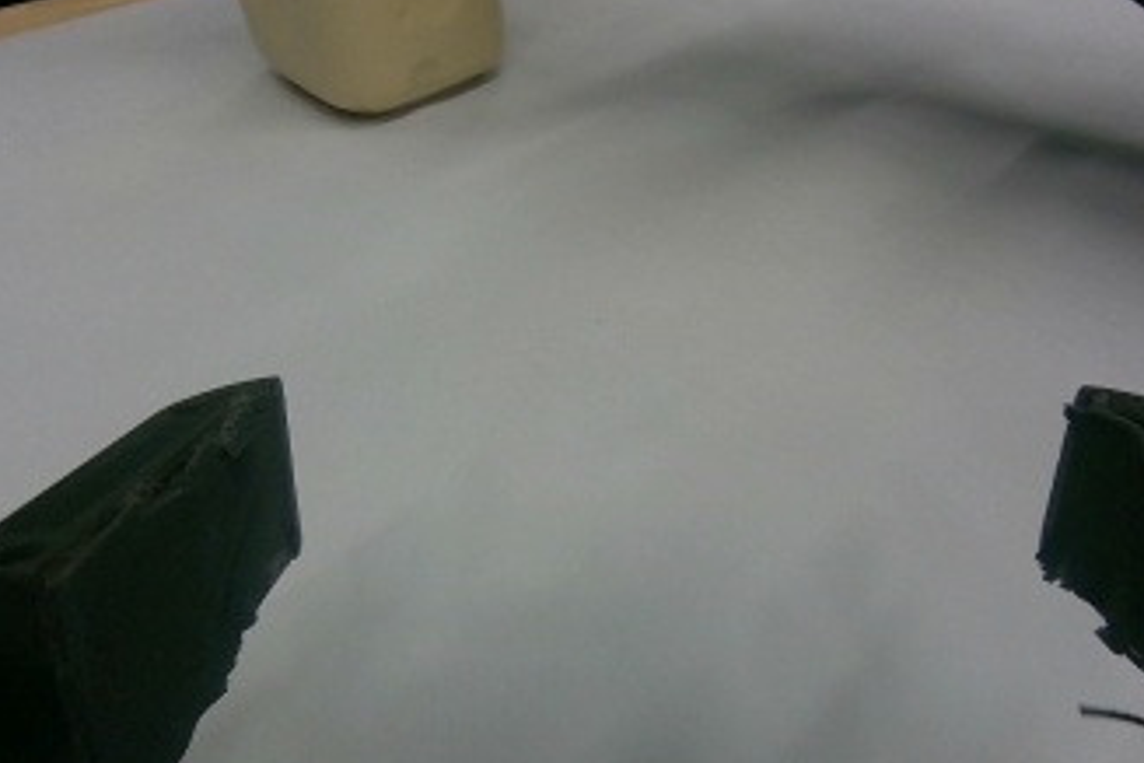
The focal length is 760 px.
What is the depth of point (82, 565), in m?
0.057
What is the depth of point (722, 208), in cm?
25.7
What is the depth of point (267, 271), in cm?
22.7
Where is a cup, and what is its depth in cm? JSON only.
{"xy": [372, 29], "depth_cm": 26.2}
